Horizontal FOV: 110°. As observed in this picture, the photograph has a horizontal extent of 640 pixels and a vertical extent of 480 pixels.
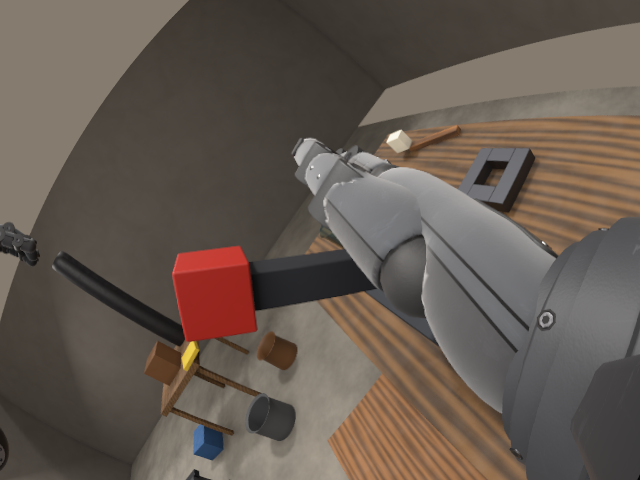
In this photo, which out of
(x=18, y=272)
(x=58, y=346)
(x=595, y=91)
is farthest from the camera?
(x=58, y=346)

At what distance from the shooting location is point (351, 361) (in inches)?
69.48

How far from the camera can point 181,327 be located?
254.7cm

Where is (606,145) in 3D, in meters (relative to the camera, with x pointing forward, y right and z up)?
(0.387, 0.471, 0.155)

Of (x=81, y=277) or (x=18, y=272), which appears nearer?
(x=81, y=277)

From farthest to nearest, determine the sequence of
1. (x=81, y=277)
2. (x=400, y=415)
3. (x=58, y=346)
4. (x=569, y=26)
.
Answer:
(x=58, y=346) > (x=81, y=277) > (x=569, y=26) > (x=400, y=415)

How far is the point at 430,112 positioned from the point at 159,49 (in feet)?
9.97

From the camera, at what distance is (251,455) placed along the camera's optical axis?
1.91 meters

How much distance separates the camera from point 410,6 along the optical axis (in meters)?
2.43

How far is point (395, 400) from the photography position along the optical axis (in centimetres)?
88.2

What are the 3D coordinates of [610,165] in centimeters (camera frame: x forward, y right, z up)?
(36.9, 45.3, 11.6)

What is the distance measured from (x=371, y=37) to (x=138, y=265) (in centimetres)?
375.1

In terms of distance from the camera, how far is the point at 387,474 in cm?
73.2

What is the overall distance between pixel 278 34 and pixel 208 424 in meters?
4.14

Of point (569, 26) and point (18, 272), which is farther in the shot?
point (18, 272)

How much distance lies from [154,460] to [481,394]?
476.4 centimetres

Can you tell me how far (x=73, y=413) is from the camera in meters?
3.46

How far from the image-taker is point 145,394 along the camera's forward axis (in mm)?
3810

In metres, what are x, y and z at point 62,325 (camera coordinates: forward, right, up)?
(3.260, -3.294, -1.094)

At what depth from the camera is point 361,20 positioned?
3.03m

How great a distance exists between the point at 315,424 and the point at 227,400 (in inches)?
52.72

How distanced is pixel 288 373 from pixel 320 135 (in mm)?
2838
